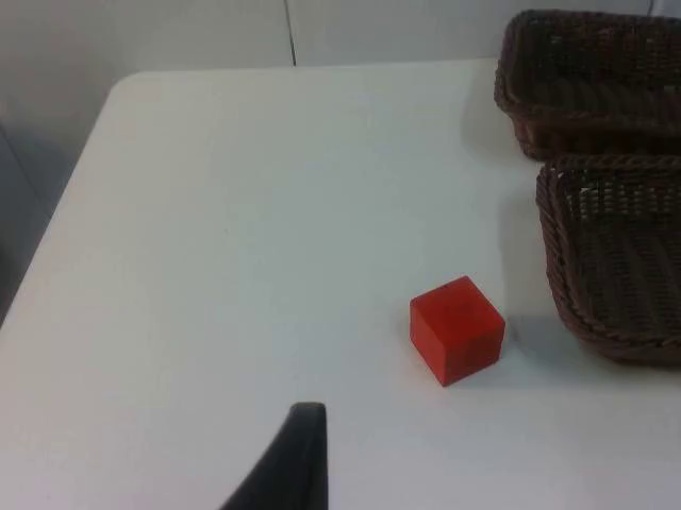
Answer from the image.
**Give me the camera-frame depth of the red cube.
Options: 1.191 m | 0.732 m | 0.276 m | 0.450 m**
0.450 m

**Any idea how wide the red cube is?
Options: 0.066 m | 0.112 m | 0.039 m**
0.066 m

